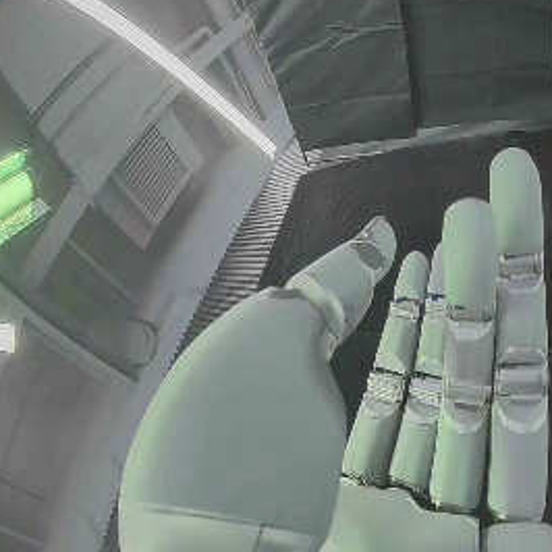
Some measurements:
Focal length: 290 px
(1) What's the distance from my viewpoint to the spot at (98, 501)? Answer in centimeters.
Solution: 117.2cm
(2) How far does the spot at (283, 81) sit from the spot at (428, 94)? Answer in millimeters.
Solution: 660mm
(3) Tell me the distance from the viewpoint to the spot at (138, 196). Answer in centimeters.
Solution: 160.9cm
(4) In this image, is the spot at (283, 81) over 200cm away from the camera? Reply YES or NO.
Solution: NO
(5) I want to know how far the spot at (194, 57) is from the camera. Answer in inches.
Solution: 72.2in
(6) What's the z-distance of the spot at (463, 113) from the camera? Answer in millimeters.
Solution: 974mm
